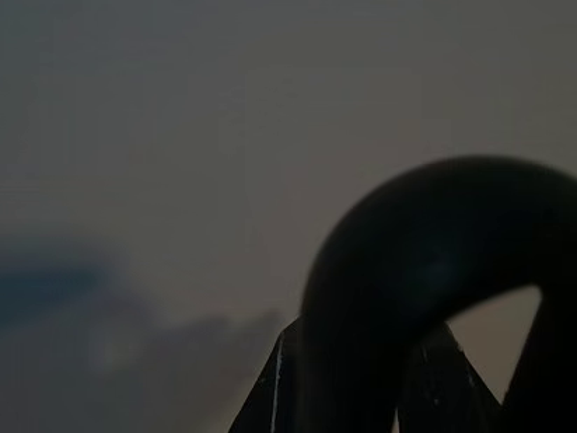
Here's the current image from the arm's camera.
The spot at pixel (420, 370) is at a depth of 7.2 cm.
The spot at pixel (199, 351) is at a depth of 21.0 cm.
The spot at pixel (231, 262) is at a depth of 19.1 cm.
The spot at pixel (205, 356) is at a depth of 21.1 cm.
